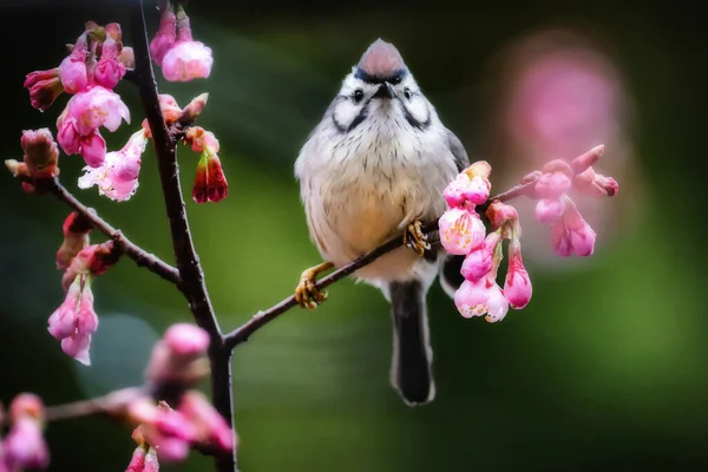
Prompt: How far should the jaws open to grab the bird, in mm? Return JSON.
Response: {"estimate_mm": 61}

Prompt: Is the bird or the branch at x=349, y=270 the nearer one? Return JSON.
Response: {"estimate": "branch"}

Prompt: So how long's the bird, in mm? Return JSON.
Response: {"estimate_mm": 129}

